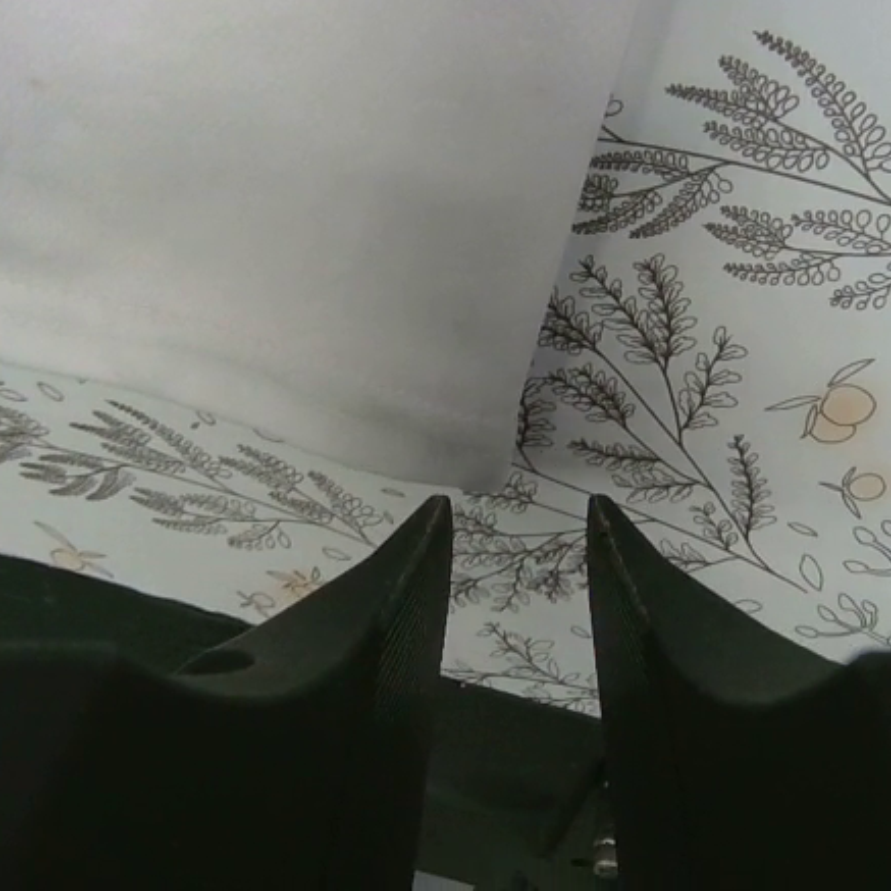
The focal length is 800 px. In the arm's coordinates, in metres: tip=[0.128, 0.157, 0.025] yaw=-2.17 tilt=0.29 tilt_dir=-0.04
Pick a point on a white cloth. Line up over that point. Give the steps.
White cloth: at (245, 166)
Where the gripper would land: (529, 462)
Gap right in the picture ≈ -0.047 m
Gap up in the picture ≈ 0.059 m
Picture right, in the arm's axes = (cos(yaw), sin(yaw)) = (cos(-2.17), sin(-2.17)) = (-0.564, -0.826)
Picture up, in the arm's axes = (-sin(yaw), cos(yaw)) = (0.826, -0.564)
Move = gap right * picture right + gap up * picture up = -0.047 * (-0.564, -0.826) + 0.059 * (0.826, -0.564) = (0.075, 0.006) m
Goal = tip + move = (0.128, 0.157) + (0.075, 0.006) = (0.203, 0.163) m
Length of the move = sqrt(0.075^2 + 0.006^2) = 0.075 m
Lined up before the move (within 0.02 m)? 0.075 >= 0.02, so no
